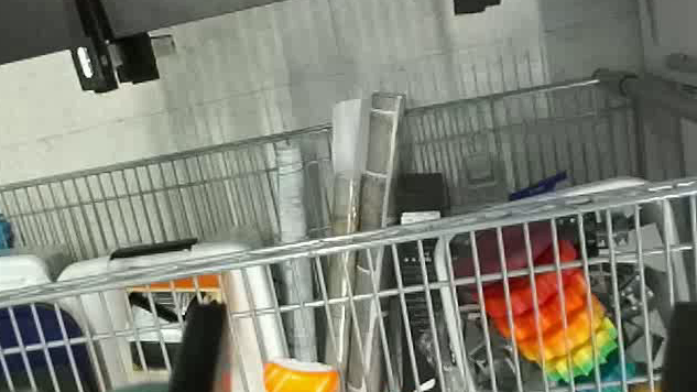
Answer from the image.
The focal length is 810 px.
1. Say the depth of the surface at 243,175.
135.7 cm.
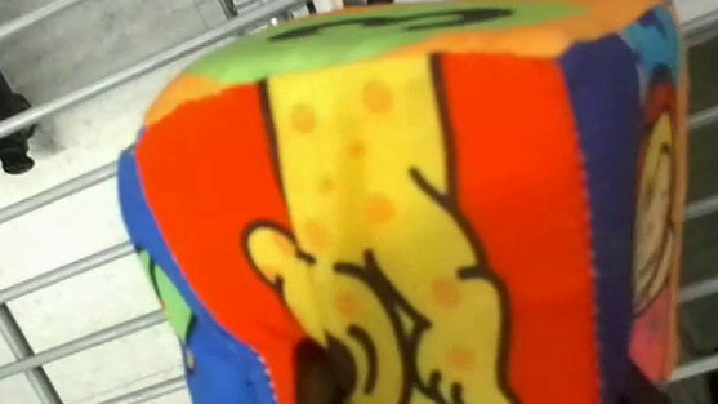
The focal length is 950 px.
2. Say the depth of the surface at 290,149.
13.7 cm.
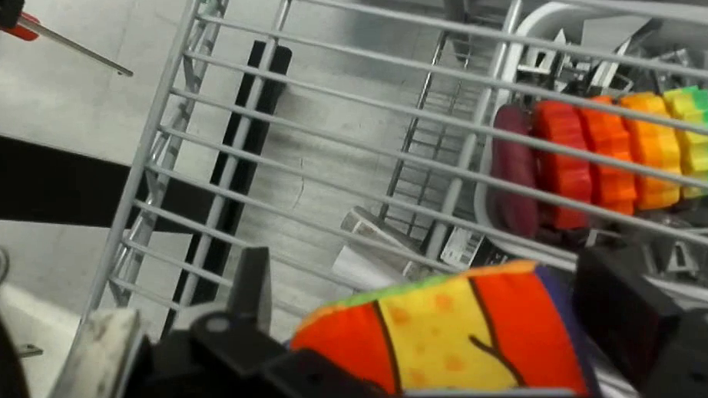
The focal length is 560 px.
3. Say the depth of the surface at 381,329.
14.6 cm.
